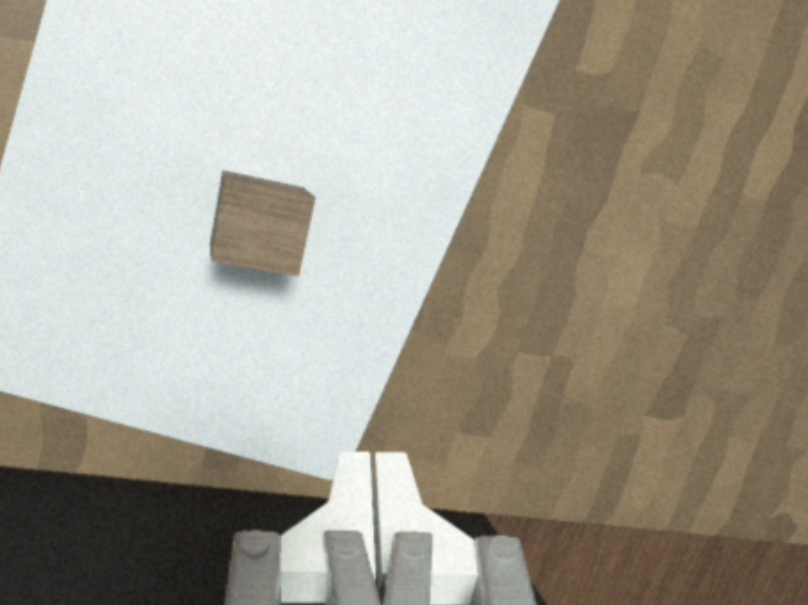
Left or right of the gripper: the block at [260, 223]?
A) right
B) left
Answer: B)
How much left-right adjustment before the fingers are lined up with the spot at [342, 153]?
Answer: 0.4 cm left
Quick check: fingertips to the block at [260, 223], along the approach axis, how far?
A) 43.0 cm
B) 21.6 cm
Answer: B)
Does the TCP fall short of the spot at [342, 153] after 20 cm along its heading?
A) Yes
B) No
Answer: A)
